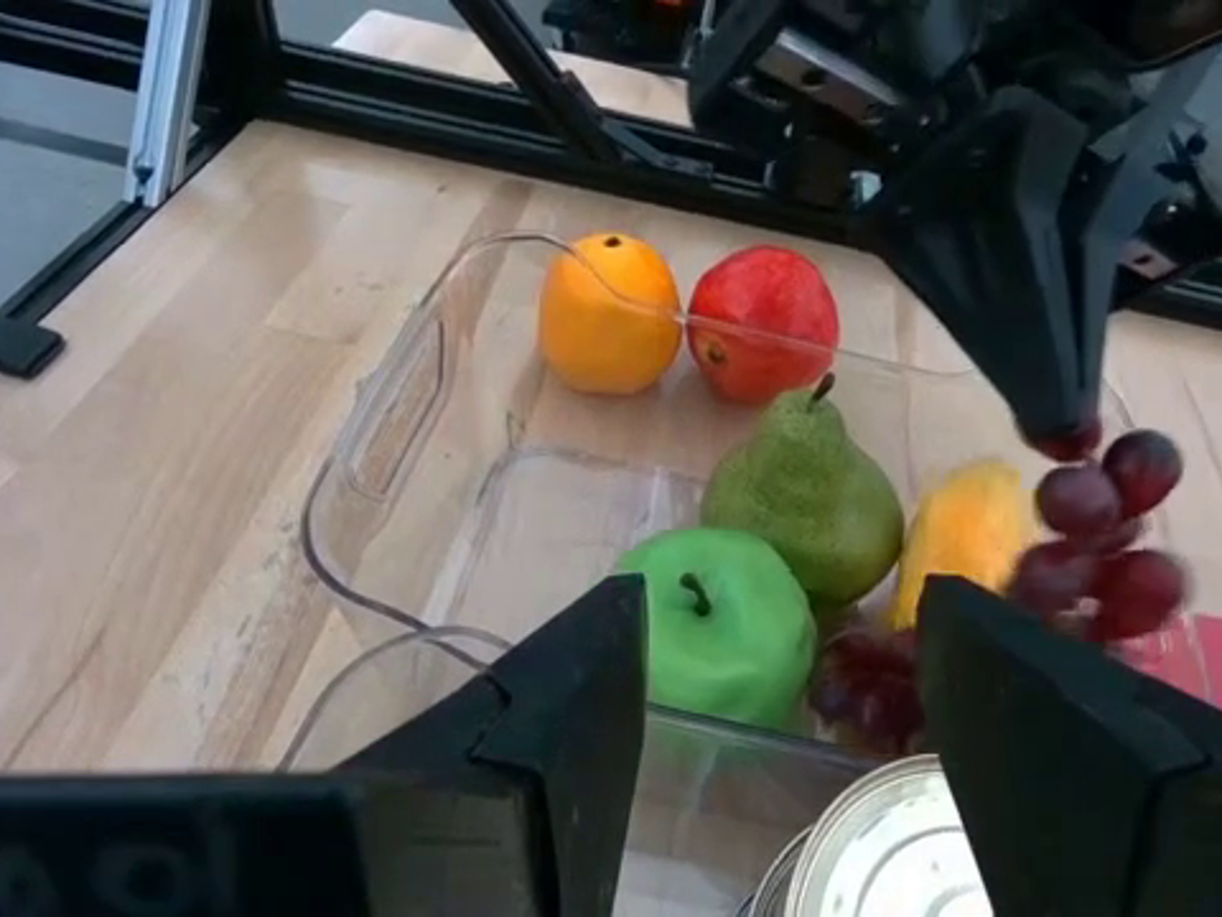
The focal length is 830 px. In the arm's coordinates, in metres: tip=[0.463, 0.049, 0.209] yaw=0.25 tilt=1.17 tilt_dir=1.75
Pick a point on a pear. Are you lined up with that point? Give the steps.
Pear: pixel (803, 497)
Where the gripper would land if it went straight down: below the image
Gap right in the image ≈ 0.046 m
Gap up in the image ≈ 0.141 m
Image right, in the arm's axes = (cos(yaw), sin(yaw)) = (cos(0.25), sin(0.25)) = (0.969, 0.247)
Image up, in the arm's axes = (-sin(yaw), cos(yaw)) = (-0.247, 0.969)
Move = gap right * image right + gap up * image up = 0.046 * (0.969, 0.247) + 0.141 * (-0.247, 0.969) = (0.010, 0.148) m
Goal = tip + move = (0.463, 0.049) + (0.010, 0.148) = (0.473, 0.197) m
Length of the move = sqrt(0.010^2 + 0.148^2) = 0.148 m
Lined up (within 0.02 m)? 0.148 >= 0.02, so no
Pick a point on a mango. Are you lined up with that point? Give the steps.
Mango: pixel (963, 541)
Where the gripper would land if it went straight down: below the image
Gap right in the image ≈ 0.111 m
Gap up in the image ≈ 0.139 m
Image right, in the arm's axes = (cos(yaw), sin(yaw)) = (cos(0.25), sin(0.25)) = (0.969, 0.247)
Image up, in the arm's axes = (-sin(yaw), cos(yaw)) = (-0.247, 0.969)
Move = gap right * image right + gap up * image up = 0.111 * (0.969, 0.247) + 0.139 * (-0.247, 0.969) = (0.073, 0.162) m
Goal = tip + move = (0.463, 0.049) + (0.073, 0.162) = (0.536, 0.211) m
Length of the move = sqrt(0.073^2 + 0.162^2) = 0.178 m
Lined up (within 0.02 m)? 0.178 >= 0.02, so no
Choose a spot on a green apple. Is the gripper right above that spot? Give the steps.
Green apple: pixel (701, 632)
Where the gripper would land if it went straight down: below the image
Gap right in the image ≈ 0.008 m
Gap up in the image ≈ 0.077 m
Image right, in the arm's axes = (cos(yaw), sin(yaw)) = (cos(0.25), sin(0.25)) = (0.969, 0.247)
Image up, in the arm's axes = (-sin(yaw), cos(yaw)) = (-0.247, 0.969)
Move = gap right * image right + gap up * image up = 0.008 * (0.969, 0.247) + 0.077 * (-0.247, 0.969) = (-0.011, 0.077) m
Goal = tip + move = (0.463, 0.049) + (-0.011, 0.077) = (0.452, 0.126) m
Length of the move = sqrt((-0.011)^2 + 0.077^2) = 0.078 m
Lined up (within 0.02 m)? 0.078 >= 0.02, so no
